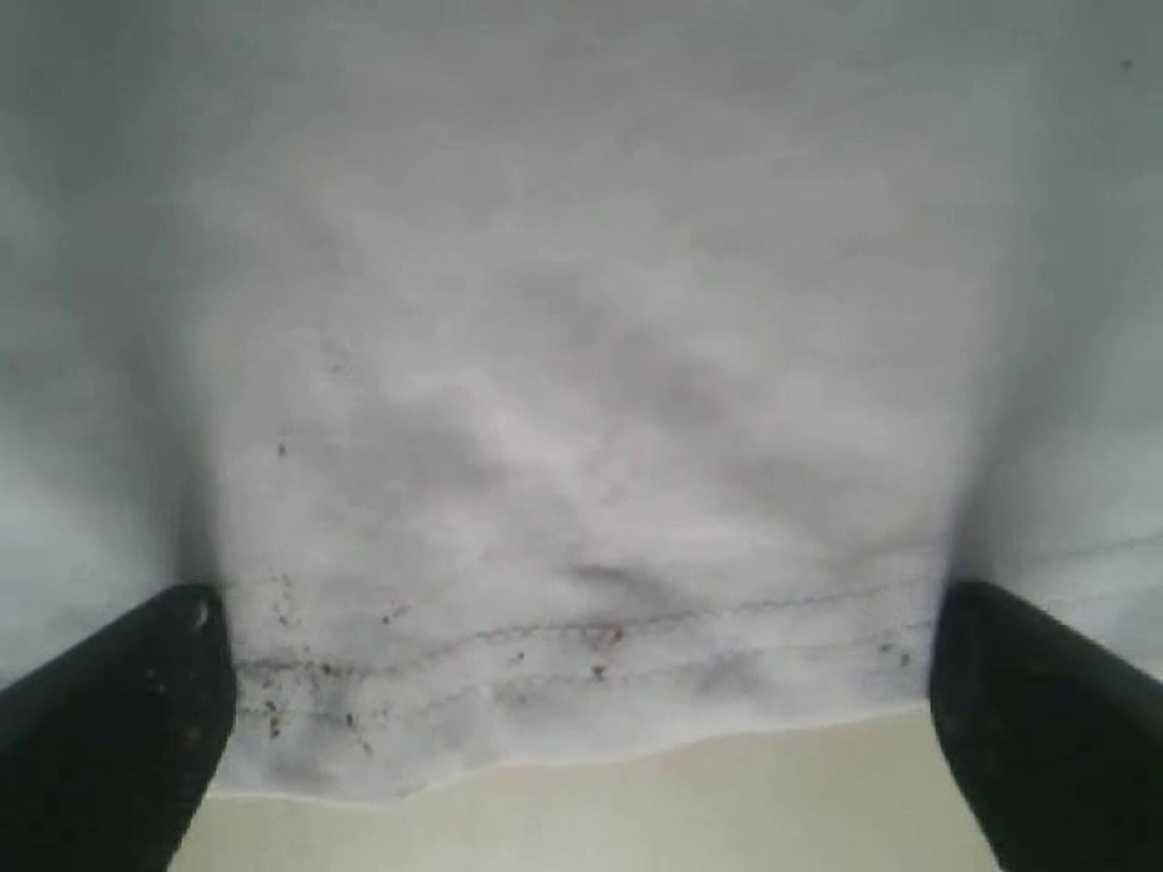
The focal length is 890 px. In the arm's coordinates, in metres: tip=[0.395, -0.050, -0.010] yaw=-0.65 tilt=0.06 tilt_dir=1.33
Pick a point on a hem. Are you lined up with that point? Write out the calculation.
Hem: pixel (582, 673)
Where the gripper would land: (590, 642)
Gap right in the picture ~ -0.001 m
Gap up in the picture ~ -0.004 m
Picture right, in the arm's axes = (cos(yaw), sin(yaw)) = (cos(-0.65), sin(-0.65)) = (0.796, -0.605)
Picture up, in the arm's axes = (-sin(yaw), cos(yaw)) = (0.605, 0.796)
Move = gap right * picture right + gap up * picture up = -0.001 * (0.796, -0.605) + (-0.004) * (0.605, 0.796) = (-0.003, -0.003) m
New position = tip + move = (0.395, -0.050) + (-0.003, -0.003) = (0.392, -0.053) m
Distance to move = sqrt((-0.003)**2 + (-0.003)**2) = 0.004 m
Lined up (within 0.02 m)? 0.004 < 0.02, so yes
